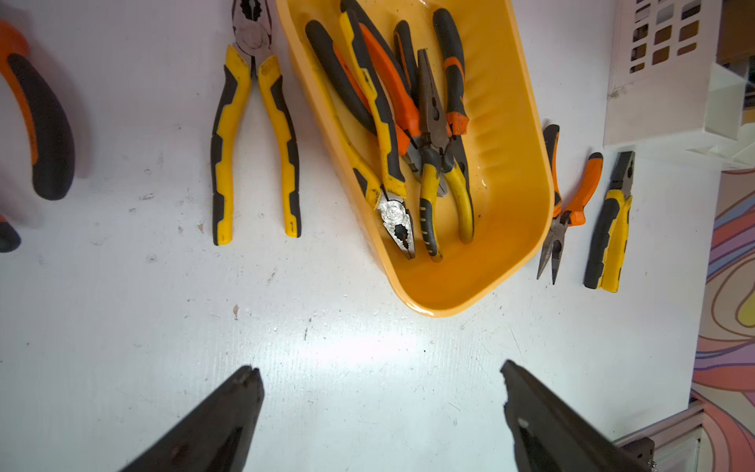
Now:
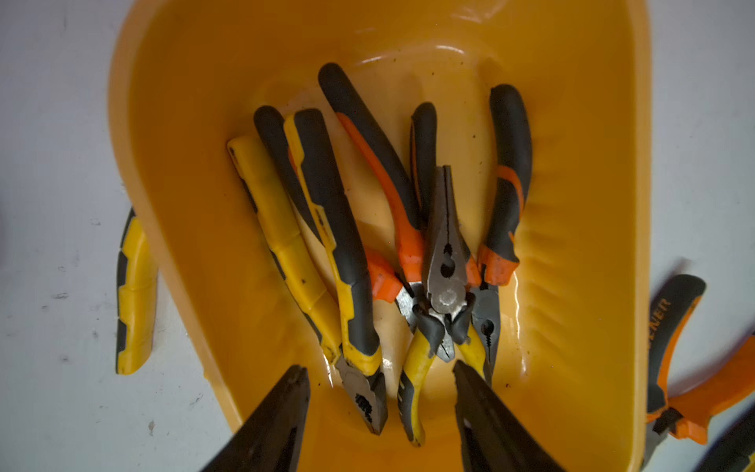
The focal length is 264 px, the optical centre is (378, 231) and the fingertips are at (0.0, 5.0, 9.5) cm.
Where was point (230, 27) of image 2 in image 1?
out of view
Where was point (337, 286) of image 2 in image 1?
[379, 127]
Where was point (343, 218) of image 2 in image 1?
[378, 79]
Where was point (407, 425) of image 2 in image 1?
[431, 241]
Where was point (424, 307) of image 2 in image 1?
[427, 145]
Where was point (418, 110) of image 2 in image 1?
[398, 25]
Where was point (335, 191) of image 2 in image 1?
[370, 61]
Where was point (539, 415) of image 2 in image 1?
[502, 218]
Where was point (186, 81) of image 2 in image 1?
out of view
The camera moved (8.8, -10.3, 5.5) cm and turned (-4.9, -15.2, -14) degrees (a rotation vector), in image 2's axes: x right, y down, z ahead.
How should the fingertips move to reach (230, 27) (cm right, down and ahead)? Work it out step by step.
Same point in image 1: out of view, so can't triangulate
Depth by eye: about 8.8 cm
Right of the camera: about -5.0 cm
Down from the camera: about -6.4 cm
From the fingertips = (right, down, depth) - fingertips = (-5.0, -6.4, 8.8) - (0.0, 5.0, 9.5) = (-5.0, -11.4, -0.7) cm
Would closing now pinch that exact spot? no
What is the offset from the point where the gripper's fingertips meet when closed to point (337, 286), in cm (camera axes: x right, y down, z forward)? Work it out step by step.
Same point in image 1: (379, 127)
Lens distortion: small
With the camera's turn undone = (379, 127) rotated by (4.9, 15.2, 14) degrees = (483, 107)
Parallax in y = 107 - 286 = -179 px
Pixels from centre = 107 - 231 = -124 px
Depth = (focal length * move down - pixels from centre * move ahead) / parallax = (264 * (-10.3) - (-124) * 5.5) / (-179) = (-2719.2 - (-682)) / (-179) = -2037.2 / (-179) = 11.4 cm
Right of the camera: about -1.8 cm
Down from the camera: about 2.2 cm
From the fingertips = (right, down, depth) - fingertips = (-1.8, 2.2, 11.4) - (0.0, 5.0, 9.5) = (-1.8, -2.8, 1.9) cm
Would closing now pinch that exact spot? no
